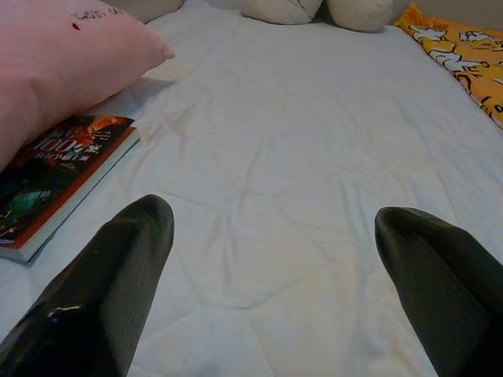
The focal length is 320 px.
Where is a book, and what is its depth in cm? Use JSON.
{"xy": [51, 174], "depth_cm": 32.1}
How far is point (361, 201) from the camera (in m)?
0.352
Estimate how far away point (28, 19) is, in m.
0.321
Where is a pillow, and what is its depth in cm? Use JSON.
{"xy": [287, 12], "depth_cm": 98.8}
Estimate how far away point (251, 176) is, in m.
0.370
